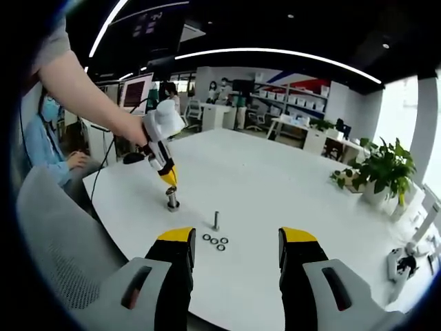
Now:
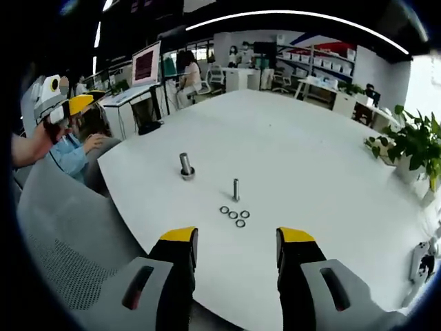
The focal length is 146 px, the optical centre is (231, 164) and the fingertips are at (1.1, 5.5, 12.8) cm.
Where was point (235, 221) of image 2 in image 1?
[216, 246]
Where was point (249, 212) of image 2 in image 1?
[227, 239]
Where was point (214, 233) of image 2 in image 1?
[199, 255]
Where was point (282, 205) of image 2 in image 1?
[257, 233]
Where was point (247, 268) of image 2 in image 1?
[230, 283]
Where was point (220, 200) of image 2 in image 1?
[202, 229]
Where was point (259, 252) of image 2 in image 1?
[240, 270]
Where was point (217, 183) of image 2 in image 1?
[200, 215]
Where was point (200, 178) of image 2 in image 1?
[184, 210]
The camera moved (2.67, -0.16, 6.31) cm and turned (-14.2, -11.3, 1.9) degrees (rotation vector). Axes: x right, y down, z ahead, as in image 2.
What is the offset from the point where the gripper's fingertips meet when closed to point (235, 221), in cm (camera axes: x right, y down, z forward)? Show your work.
In image 1: (216, 246)
Lens distortion: too large to triangulate
Depth ≈ 26.2 cm
Right of the camera ≈ 0.7 cm
Down from the camera ≈ 10.8 cm
Offset = (right, down, depth) − fingertips = (0.7, 10.8, 26.2) − (1.1, 5.5, 12.8) = (-0.4, 5.3, 13.4) cm
Between the fingers? no
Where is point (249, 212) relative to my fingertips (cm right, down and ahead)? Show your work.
In image 1: (227, 239)
Lens distortion: too large to triangulate
Depth ≈ 27.6 cm
Right of the camera ≈ 3.5 cm
Down from the camera ≈ 9.5 cm
Offset = (right, down, depth) − fingertips = (3.5, 9.5, 27.6) − (1.1, 5.5, 12.8) = (2.4, 4.0, 14.8) cm
Between the fingers? no
